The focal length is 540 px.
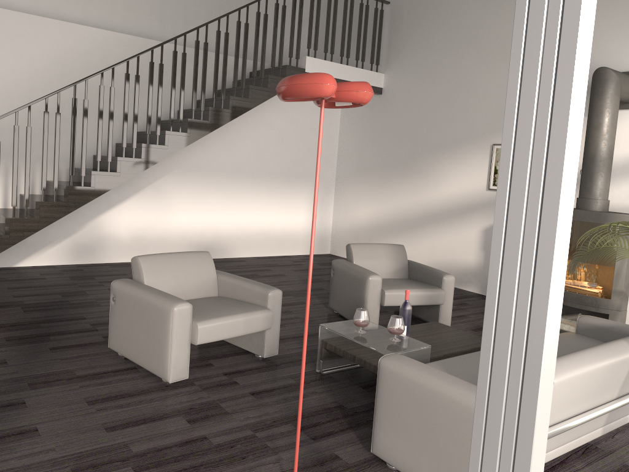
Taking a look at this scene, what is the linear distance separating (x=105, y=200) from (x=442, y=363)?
5478 mm

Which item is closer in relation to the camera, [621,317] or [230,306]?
[230,306]

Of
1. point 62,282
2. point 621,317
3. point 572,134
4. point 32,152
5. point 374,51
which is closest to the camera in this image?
point 572,134

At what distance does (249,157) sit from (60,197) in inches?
119

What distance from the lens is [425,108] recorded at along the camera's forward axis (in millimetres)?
7797

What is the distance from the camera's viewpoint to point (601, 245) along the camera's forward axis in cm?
513

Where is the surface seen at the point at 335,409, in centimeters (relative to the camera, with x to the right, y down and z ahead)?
(13, 117, 329)

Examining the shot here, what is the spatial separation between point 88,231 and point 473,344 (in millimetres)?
5170

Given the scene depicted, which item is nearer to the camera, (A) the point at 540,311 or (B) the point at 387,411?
(A) the point at 540,311

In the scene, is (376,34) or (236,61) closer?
(236,61)

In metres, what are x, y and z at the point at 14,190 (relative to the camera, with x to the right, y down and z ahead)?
(-3.09, -0.25, 5.61)

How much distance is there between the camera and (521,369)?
118 cm

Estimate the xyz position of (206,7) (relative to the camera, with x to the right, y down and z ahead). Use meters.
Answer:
(-1.73, -3.32, 8.72)

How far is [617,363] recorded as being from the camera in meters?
2.46

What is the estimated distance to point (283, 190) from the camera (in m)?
8.79

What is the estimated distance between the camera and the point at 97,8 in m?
7.75

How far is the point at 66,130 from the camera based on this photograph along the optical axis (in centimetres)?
676

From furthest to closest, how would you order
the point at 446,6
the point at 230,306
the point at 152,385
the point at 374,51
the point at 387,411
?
the point at 374,51, the point at 446,6, the point at 230,306, the point at 152,385, the point at 387,411

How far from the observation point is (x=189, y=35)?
8.61 meters

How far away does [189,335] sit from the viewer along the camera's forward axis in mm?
3473

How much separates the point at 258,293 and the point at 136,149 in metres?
3.31

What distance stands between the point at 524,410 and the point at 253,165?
7.46 m

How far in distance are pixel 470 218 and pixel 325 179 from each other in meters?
2.90
